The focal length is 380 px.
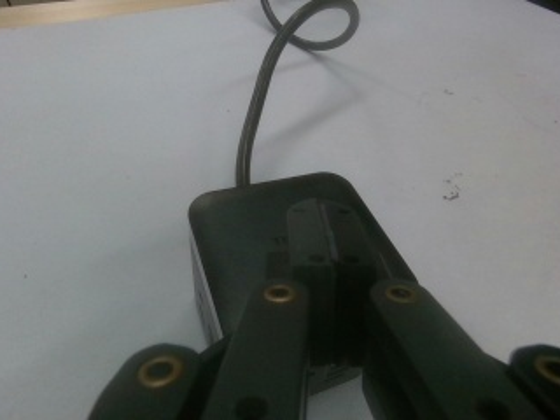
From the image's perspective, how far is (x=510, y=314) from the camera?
177 mm

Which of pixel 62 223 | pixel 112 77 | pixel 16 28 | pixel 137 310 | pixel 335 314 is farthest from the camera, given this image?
pixel 16 28

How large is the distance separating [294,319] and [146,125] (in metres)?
0.21

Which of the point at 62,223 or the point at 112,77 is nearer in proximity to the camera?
the point at 62,223

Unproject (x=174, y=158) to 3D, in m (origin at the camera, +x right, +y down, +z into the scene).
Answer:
(-0.061, -0.030, 0.221)

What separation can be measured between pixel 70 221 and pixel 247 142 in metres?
0.09

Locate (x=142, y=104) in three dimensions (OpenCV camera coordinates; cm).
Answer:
(-9.1, -7.0, 25.2)

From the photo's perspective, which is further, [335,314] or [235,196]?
[235,196]

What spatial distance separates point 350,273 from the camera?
0.08 m

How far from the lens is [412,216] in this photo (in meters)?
0.21

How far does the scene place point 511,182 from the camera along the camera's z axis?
0.797 feet

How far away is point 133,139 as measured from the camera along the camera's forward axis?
227 millimetres

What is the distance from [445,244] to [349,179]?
6.4 cm

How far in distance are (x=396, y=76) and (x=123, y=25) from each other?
23.6 centimetres

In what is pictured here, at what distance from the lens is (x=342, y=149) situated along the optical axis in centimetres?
24.5

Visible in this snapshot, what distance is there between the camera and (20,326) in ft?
0.48

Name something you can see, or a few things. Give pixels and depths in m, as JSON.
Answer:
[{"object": "power cube", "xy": [238, 224], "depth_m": 0.116}]

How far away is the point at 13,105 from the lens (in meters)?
0.23
